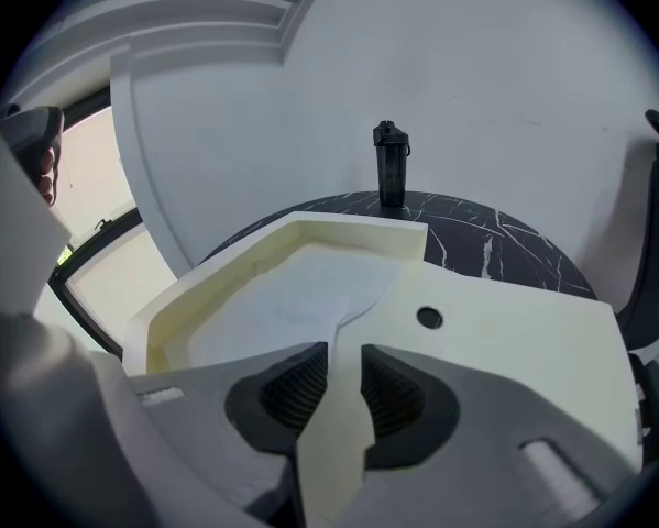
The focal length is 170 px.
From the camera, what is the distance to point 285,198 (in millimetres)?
1187

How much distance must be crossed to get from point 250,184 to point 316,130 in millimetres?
541

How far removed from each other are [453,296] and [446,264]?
0.07 metres

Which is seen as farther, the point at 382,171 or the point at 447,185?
the point at 447,185

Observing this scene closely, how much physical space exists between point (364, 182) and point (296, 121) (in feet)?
2.20

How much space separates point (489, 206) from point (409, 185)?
0.35 meters

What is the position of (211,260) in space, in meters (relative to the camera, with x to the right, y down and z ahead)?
(-0.164, -0.005, 0.209)

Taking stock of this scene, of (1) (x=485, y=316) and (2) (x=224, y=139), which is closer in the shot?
(1) (x=485, y=316)

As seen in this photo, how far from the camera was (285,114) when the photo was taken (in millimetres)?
902

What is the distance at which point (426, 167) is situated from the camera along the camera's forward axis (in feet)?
1.88

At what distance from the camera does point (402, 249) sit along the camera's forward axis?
207 mm

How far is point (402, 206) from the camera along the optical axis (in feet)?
1.40

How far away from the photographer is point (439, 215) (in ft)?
1.14

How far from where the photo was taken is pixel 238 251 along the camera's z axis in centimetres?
21.7

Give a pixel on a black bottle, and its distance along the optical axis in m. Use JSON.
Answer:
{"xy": [391, 162], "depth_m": 0.362}

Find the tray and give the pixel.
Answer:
(514,338)

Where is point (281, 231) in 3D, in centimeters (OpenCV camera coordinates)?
(-7.5, -5.0, 25.2)

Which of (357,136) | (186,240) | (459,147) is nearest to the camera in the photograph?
(459,147)

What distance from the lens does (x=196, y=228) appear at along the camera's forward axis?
2.908 feet

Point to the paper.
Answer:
(283, 299)
